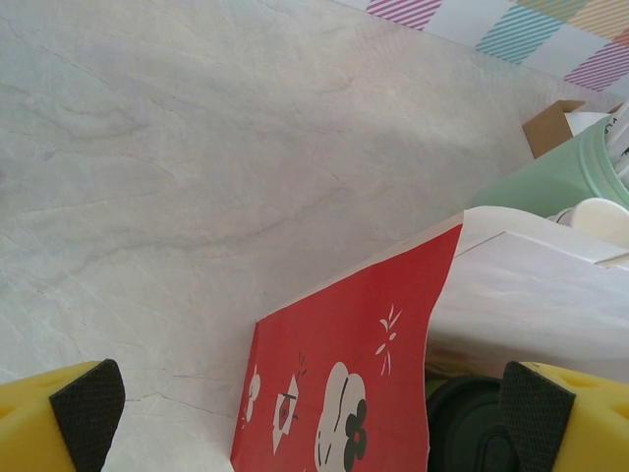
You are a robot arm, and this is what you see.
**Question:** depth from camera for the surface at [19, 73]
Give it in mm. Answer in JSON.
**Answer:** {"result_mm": 332}

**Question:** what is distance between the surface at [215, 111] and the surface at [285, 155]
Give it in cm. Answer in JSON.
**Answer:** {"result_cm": 8.2}

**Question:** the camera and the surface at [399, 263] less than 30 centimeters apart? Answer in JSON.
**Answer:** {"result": true}

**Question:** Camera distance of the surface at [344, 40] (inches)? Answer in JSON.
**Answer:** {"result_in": 18.8}

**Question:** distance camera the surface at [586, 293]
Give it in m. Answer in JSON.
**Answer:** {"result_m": 0.148}

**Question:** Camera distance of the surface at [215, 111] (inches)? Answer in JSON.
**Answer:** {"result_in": 15.2}

